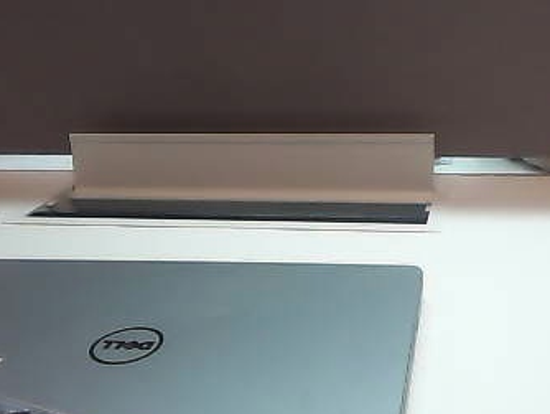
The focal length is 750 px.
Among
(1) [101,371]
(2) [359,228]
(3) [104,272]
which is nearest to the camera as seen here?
(1) [101,371]

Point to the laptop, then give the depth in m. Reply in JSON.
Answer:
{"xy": [233, 375], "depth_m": 0.399}

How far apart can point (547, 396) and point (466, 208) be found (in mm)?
285

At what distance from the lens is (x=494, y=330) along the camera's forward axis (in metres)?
0.453

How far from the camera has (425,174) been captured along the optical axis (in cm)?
70.2

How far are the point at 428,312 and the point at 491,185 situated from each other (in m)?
0.263

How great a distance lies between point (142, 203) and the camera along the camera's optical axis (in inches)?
29.28

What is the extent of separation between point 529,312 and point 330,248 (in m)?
0.181

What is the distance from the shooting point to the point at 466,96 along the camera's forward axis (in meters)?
0.693

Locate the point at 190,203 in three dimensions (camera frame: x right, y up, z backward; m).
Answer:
(-0.080, 0.003, -0.732)

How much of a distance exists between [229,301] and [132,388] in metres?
0.098

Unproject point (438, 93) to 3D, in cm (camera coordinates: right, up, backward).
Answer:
(15.5, 10.8, -69.9)

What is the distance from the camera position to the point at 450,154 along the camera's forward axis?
2.363ft

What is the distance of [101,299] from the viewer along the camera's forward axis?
1.640 ft

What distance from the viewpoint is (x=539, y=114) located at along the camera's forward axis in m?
0.680

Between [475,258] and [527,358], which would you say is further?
[475,258]

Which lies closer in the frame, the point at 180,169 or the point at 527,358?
the point at 527,358

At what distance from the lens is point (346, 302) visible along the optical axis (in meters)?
0.462
